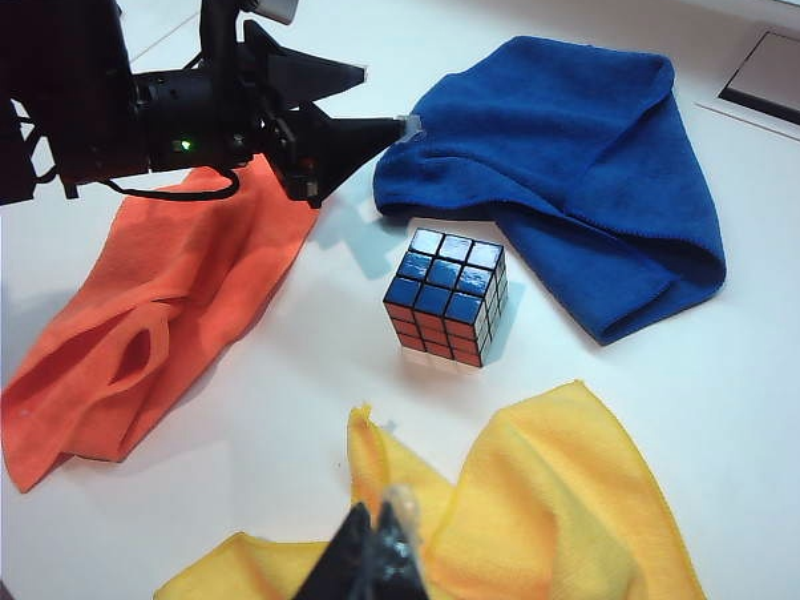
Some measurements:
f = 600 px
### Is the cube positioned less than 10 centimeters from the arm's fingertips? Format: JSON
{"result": false}

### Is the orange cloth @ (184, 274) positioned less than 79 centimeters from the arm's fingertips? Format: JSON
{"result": true}

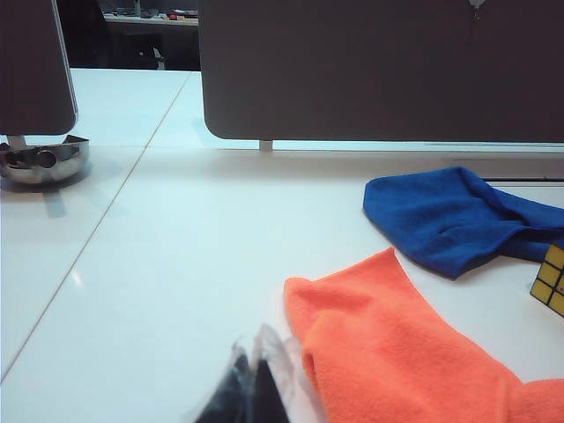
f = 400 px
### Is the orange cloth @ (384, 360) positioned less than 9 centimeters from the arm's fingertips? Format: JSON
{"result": false}

